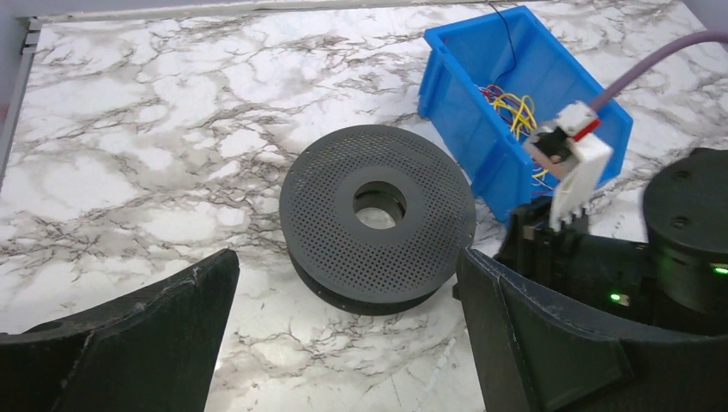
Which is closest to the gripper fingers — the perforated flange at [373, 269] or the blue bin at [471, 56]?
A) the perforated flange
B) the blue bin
A
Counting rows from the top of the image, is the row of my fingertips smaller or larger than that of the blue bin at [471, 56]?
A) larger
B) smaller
A
